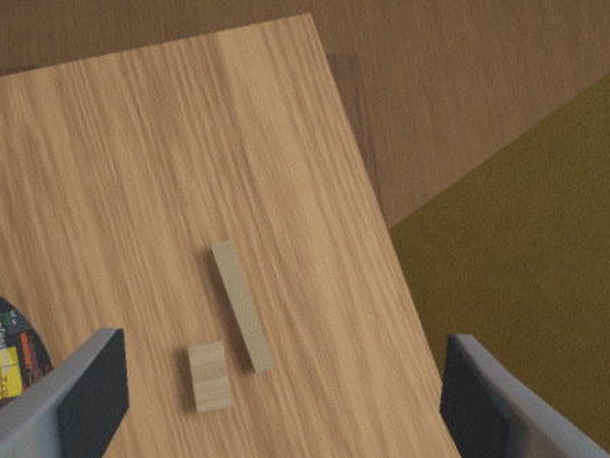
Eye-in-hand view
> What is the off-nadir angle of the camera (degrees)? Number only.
17
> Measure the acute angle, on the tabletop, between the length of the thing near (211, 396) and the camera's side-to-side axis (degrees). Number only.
80
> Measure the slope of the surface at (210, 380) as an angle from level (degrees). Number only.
0
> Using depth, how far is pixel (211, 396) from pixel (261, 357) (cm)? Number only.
5
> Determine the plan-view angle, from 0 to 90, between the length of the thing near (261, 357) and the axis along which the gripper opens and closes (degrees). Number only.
68
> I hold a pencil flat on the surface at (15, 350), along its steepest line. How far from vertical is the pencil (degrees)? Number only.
65
